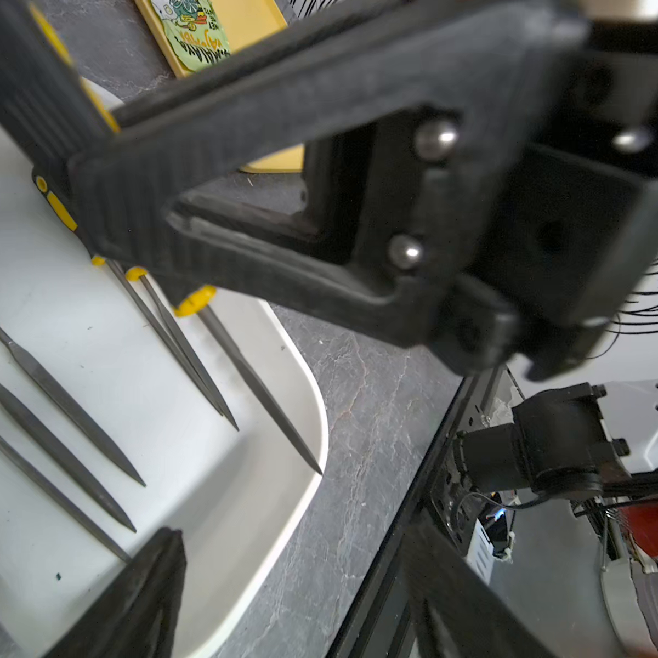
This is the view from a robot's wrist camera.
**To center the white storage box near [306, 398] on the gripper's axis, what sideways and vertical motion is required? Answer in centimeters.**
right 0.8 cm and down 4.5 cm

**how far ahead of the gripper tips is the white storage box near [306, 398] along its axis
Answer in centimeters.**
about 11.8 cm

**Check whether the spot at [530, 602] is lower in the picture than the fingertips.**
yes

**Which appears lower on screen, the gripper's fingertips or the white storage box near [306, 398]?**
the gripper's fingertips

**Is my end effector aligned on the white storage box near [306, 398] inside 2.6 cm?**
no

